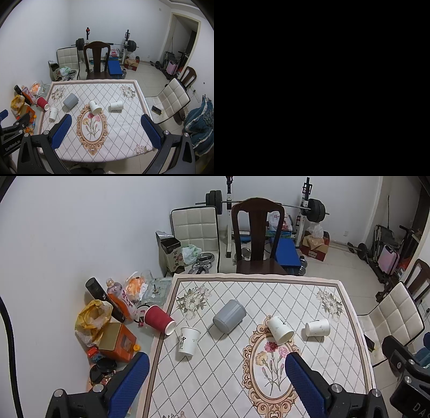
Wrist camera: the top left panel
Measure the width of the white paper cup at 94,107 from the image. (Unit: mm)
Approximately 61mm
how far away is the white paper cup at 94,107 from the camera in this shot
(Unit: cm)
Approximately 54.4cm
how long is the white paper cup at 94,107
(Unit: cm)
Approximately 10.6cm
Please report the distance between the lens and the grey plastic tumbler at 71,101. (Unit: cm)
Approximately 55.6cm
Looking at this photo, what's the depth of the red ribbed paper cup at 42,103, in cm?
Approximately 51.8cm
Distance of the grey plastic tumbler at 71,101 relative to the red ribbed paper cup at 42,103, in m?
Approximately 0.266m
